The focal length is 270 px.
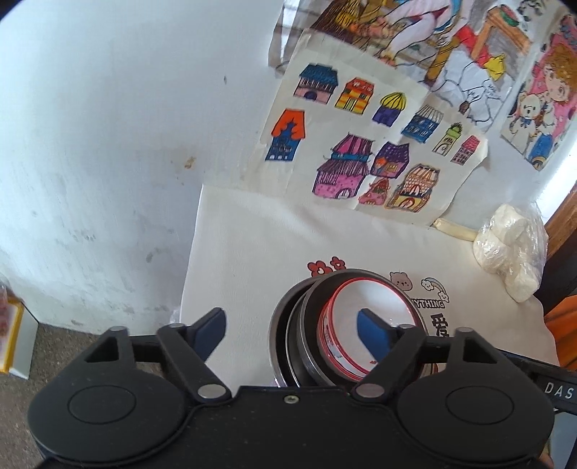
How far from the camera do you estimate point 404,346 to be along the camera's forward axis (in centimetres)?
8.3

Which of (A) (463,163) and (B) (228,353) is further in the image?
(A) (463,163)

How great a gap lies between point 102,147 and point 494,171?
0.676 metres

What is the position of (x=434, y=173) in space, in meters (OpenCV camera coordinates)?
(0.244, -0.129, 0.404)

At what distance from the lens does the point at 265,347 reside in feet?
0.781

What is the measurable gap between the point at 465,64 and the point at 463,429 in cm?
42.3

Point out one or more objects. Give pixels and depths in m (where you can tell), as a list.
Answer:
- white printed cloth (252, 245): 0.315 m
- wider steel plate (279, 325): 0.223 m
- grey floor (20, 383)
- steel bowl (313, 325): 0.199 m

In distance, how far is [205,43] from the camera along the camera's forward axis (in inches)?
8.65

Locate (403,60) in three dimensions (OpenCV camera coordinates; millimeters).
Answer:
(140, -236, 255)

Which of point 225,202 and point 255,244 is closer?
point 255,244

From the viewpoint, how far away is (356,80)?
277 mm

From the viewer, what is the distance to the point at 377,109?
1.012 feet

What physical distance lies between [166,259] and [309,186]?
0.293 meters

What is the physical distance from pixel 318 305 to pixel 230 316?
0.091 m

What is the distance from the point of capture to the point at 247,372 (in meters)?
0.216

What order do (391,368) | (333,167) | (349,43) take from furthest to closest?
(333,167), (349,43), (391,368)

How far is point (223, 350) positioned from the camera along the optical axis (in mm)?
223

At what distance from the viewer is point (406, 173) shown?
0.397 meters
